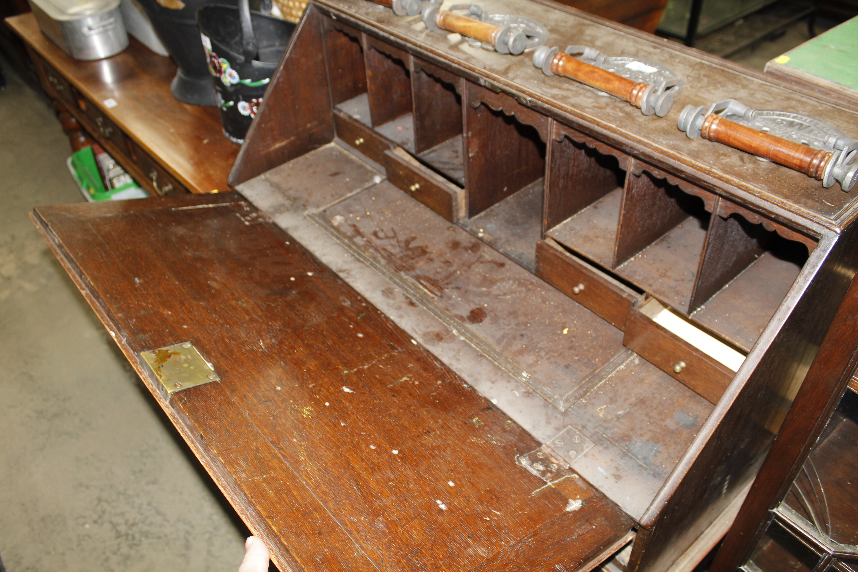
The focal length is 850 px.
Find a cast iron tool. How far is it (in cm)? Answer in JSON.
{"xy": [614, 76], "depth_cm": 108.5}
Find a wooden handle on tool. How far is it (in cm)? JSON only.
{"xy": [767, 146], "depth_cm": 95.6}
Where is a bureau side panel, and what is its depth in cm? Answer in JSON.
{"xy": [290, 107], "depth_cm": 155.6}
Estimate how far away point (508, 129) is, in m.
1.329
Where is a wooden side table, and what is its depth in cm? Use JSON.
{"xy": [135, 113], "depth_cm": 195.8}
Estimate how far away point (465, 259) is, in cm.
135.0
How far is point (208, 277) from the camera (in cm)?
128.4
